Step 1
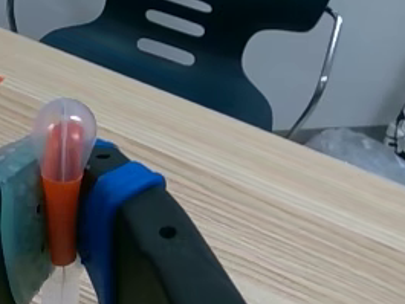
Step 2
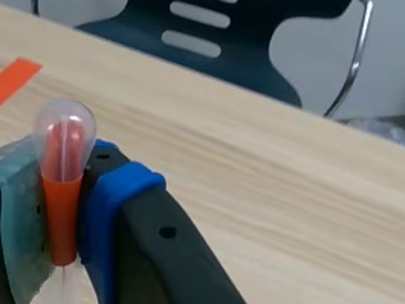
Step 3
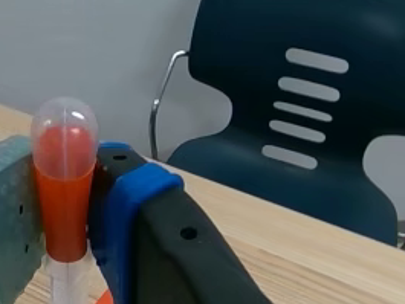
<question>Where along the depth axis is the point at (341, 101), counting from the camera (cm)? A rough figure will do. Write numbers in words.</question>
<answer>one hundred ten centimetres</answer>
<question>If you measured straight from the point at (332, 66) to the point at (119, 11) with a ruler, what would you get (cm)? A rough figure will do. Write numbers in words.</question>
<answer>forty-one centimetres</answer>
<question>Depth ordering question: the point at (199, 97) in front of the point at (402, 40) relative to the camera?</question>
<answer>no</answer>
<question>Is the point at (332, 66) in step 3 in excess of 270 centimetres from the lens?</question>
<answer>no</answer>
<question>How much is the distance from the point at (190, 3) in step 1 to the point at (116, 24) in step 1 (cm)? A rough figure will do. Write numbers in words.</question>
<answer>fourteen centimetres</answer>
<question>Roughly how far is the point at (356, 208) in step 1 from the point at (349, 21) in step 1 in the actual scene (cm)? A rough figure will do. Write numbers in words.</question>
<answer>one hundred eleven centimetres</answer>
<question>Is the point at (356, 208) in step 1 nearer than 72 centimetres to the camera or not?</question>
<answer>yes</answer>
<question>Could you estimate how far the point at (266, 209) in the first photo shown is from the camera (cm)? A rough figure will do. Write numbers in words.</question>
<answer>thirty-eight centimetres</answer>
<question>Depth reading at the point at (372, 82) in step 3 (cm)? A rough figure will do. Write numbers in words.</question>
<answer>one hundred six centimetres</answer>
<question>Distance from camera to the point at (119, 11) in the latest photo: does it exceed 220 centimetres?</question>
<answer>no</answer>
